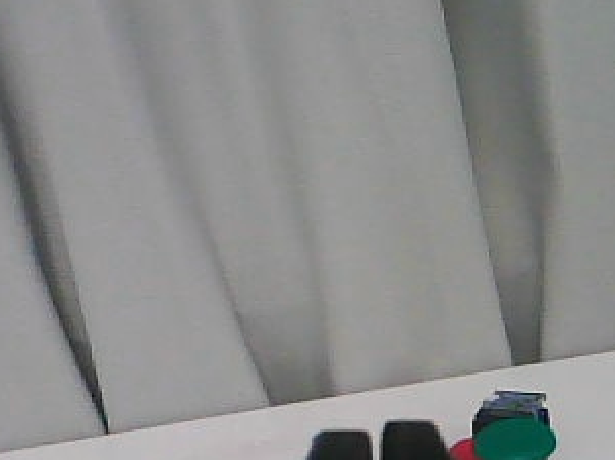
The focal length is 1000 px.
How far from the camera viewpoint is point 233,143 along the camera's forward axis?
64.1cm

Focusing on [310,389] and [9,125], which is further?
[310,389]

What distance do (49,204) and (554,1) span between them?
1.107 ft

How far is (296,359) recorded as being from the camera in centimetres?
69.3

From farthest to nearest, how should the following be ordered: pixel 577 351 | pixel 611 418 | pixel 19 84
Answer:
pixel 577 351, pixel 19 84, pixel 611 418

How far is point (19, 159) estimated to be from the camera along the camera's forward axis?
0.653 metres

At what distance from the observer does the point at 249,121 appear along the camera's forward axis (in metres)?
0.633

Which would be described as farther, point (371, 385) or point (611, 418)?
point (371, 385)

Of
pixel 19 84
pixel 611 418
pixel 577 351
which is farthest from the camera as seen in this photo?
pixel 577 351

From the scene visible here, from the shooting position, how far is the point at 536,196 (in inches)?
24.84

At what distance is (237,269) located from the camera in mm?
670

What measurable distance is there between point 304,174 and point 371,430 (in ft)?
0.550

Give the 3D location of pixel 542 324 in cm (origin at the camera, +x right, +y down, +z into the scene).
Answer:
(15.9, 6.4, 66.5)

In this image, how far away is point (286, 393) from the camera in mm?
704

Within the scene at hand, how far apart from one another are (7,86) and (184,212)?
0.422 feet

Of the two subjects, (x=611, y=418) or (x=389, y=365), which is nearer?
(x=611, y=418)

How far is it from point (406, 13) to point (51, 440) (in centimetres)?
37.9

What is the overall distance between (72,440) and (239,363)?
0.130m

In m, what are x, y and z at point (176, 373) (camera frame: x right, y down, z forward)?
(-0.088, 0.097, 0.682)

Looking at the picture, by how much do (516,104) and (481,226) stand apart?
82mm

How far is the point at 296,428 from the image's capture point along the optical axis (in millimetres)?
651

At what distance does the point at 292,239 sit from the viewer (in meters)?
0.659

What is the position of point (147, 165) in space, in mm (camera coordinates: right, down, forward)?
(-97, -39, 626)
